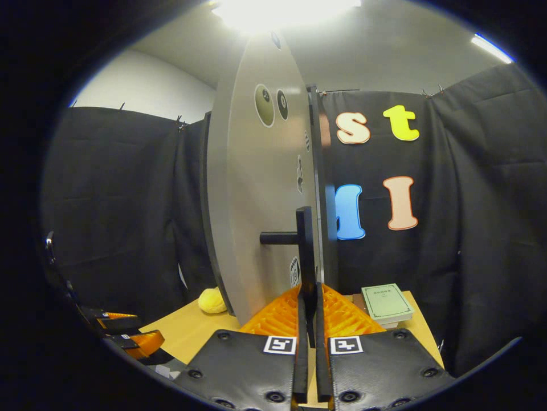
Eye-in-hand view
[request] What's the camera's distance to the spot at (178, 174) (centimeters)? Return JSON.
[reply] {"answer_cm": 114.3}
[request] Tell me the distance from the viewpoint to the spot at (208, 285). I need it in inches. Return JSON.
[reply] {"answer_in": 40.6}
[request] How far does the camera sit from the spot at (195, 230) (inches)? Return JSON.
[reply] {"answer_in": 42.2}
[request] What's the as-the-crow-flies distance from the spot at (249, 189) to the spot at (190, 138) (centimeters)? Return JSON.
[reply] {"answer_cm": 131.5}
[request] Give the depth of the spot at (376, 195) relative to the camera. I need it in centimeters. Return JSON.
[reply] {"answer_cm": 78.9}
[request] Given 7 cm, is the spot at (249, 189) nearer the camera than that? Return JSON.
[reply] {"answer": false}
